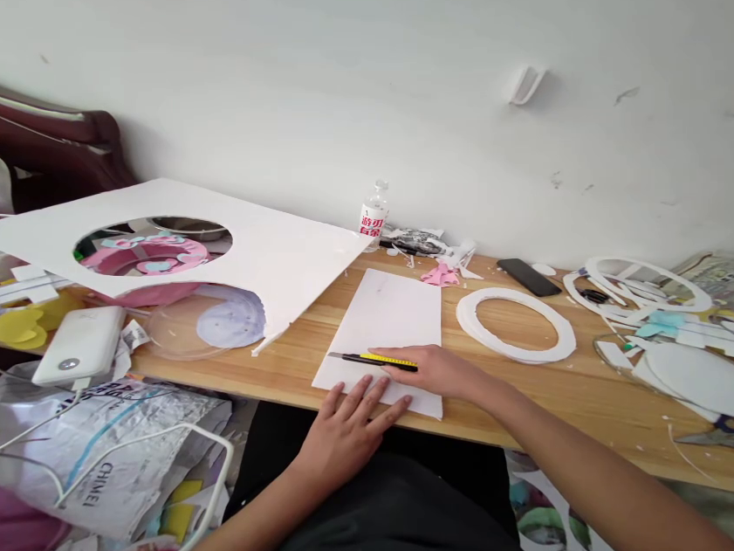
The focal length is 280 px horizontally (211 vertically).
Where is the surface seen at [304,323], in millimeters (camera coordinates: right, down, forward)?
(-109, 112, 476)

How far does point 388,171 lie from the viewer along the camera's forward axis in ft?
2.000

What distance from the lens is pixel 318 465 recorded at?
0.297 m

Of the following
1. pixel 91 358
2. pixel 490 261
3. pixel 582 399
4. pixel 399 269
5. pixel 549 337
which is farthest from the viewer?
pixel 490 261

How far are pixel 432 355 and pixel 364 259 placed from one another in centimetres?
39.3

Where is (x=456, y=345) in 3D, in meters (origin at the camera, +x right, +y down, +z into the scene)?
(0.155, 0.161, 0.475)

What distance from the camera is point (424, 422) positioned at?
35.3 centimetres

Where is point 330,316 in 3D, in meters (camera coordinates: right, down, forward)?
(-0.067, 0.100, 0.495)

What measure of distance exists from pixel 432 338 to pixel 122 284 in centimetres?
50.1

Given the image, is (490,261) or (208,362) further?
(490,261)

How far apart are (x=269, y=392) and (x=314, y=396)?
0.062 m

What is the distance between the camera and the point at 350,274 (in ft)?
2.000

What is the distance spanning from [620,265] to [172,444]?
1.301 m

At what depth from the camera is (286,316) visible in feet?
1.326

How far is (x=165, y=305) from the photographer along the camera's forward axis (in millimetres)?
461

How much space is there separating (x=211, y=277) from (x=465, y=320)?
1.525 ft

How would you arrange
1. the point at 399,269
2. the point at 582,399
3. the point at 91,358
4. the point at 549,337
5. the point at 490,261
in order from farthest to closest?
the point at 490,261 → the point at 399,269 → the point at 549,337 → the point at 582,399 → the point at 91,358

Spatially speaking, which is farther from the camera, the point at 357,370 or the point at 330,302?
the point at 330,302

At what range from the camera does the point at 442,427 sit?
35.1 centimetres

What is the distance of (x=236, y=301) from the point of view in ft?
1.573

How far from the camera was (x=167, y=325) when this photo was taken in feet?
1.393

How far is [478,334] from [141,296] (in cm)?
57.8

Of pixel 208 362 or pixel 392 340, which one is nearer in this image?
pixel 208 362
